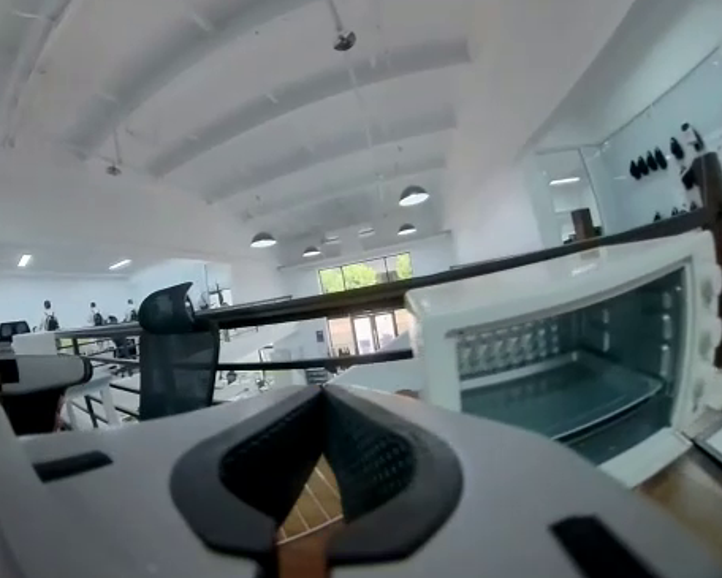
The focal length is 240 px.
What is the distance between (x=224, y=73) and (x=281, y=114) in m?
1.000

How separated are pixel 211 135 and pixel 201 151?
0.329 metres

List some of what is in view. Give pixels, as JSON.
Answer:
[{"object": "baking tray", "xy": [573, 391]}]

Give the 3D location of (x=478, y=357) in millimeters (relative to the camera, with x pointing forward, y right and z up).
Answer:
(441, 226, -131)

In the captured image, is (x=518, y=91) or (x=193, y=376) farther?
(x=518, y=91)

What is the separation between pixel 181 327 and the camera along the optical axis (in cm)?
66.9

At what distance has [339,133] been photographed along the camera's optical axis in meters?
3.683

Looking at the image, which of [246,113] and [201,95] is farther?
[246,113]

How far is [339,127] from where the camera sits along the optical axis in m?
3.515

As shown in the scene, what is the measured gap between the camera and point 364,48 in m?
2.122

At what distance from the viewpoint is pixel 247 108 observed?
2618mm

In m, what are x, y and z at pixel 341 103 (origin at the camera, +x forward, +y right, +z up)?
(2.965, -0.213, 2.758)

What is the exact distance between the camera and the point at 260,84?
228.2 cm

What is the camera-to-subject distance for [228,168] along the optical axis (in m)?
3.760

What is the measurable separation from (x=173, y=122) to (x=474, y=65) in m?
4.357

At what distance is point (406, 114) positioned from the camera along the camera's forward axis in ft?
11.408

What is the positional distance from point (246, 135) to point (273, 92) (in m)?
0.921

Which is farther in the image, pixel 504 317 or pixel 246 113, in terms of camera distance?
pixel 246 113
